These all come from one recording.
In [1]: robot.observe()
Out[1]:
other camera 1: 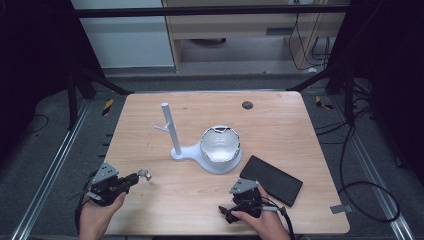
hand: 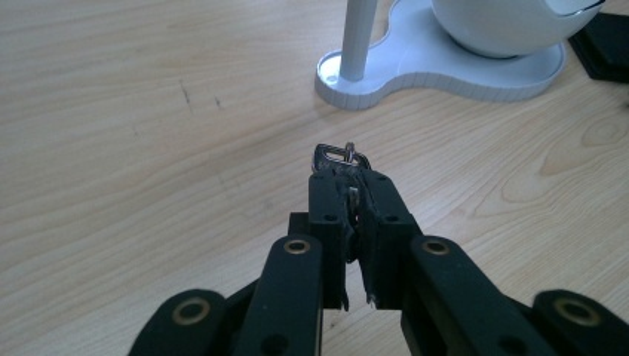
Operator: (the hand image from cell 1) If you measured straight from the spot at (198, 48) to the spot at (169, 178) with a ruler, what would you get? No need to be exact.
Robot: 0.14 meters.
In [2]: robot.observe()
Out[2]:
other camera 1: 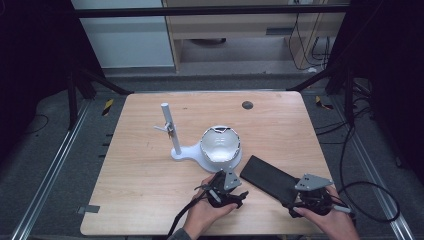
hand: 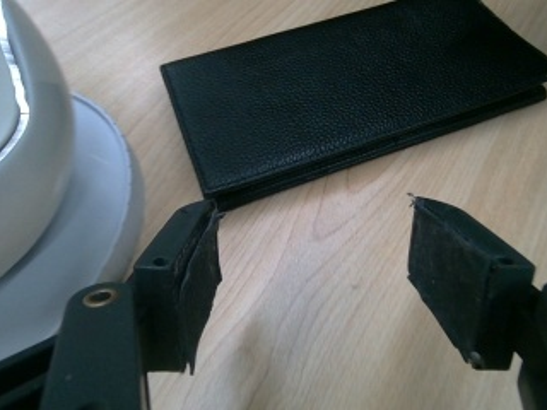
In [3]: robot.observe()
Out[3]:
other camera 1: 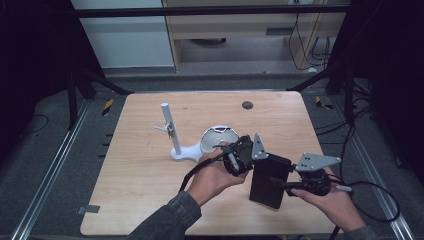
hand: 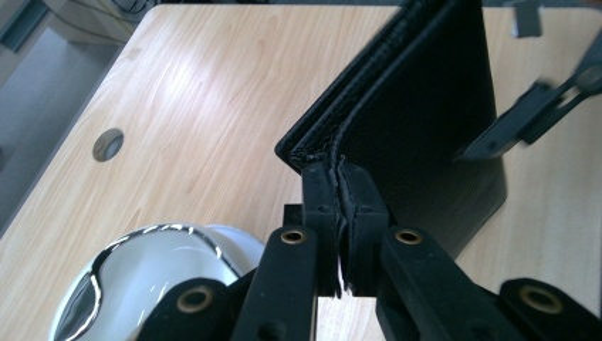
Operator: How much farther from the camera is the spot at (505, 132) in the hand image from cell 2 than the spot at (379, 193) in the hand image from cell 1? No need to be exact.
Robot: 0.09 meters.
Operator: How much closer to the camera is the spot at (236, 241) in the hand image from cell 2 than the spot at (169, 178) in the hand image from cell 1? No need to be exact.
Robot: 0.05 meters.
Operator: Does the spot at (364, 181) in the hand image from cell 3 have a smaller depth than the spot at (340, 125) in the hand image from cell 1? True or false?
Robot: True.
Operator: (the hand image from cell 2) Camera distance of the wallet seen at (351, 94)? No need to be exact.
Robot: 0.18 meters.
